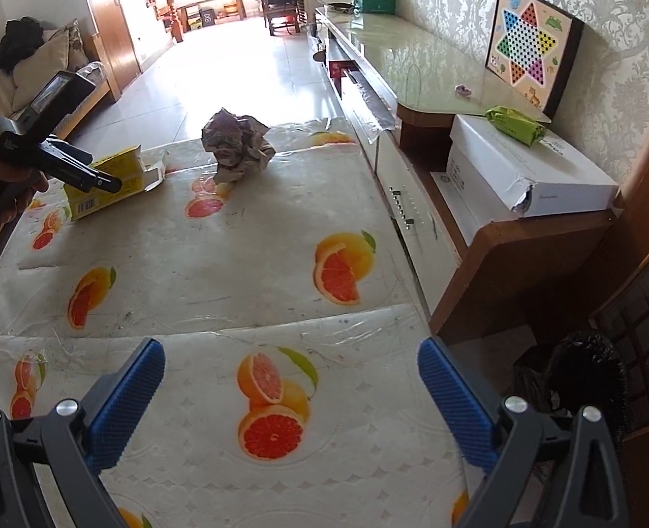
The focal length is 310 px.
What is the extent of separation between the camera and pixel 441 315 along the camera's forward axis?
54.7 centimetres

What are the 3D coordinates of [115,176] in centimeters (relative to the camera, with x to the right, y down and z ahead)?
(-25.1, -10.5, 30.6)

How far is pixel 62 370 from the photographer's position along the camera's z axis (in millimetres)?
191

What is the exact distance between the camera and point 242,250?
0.883ft

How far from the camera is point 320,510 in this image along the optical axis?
0.147 meters

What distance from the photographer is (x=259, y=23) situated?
296.8 centimetres

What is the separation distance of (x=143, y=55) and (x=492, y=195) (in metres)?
3.152

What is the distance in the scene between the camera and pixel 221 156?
0.985 feet

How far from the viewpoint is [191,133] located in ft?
4.160

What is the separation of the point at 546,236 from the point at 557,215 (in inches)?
2.37

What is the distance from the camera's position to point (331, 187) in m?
0.314

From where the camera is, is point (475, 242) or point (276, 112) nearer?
point (475, 242)

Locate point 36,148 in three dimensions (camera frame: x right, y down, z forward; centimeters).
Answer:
(-26.7, -10.7, 18.3)

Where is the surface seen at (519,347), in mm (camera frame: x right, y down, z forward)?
(477, 203, 635)

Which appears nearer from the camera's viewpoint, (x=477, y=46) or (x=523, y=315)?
(x=523, y=315)

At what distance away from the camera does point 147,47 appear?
84.38 inches

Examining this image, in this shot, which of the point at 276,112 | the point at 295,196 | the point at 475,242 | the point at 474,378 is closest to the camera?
the point at 474,378

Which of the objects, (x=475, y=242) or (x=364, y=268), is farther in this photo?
(x=475, y=242)

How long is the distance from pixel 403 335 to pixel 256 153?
0.232 m

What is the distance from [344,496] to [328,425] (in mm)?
50

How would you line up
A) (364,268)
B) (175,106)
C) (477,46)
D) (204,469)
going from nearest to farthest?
(204,469)
(364,268)
(477,46)
(175,106)

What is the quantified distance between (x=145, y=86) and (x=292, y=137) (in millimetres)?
2298

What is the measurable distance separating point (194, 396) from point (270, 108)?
146.7 cm
